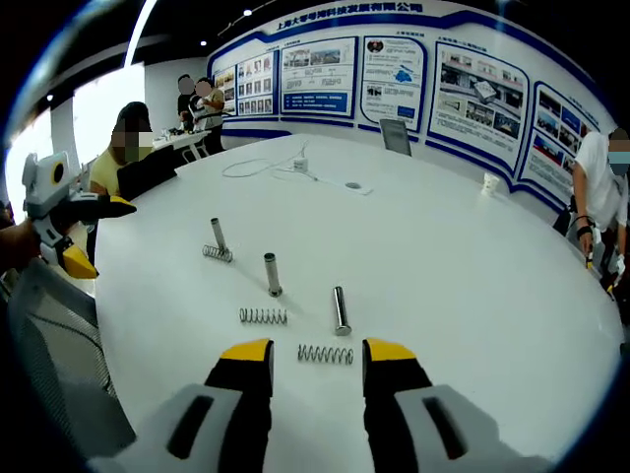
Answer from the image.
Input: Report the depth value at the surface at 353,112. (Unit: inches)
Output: approx. 77.5 in
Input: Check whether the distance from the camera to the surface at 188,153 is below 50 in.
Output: no
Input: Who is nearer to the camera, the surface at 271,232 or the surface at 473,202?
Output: the surface at 271,232
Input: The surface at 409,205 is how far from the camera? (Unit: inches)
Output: approx. 17.5 in
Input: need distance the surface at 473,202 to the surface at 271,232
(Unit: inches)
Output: approx. 24.1 in
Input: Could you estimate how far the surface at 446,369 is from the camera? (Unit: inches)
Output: approx. 6.2 in
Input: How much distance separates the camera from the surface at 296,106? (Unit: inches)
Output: approx. 92.5 in
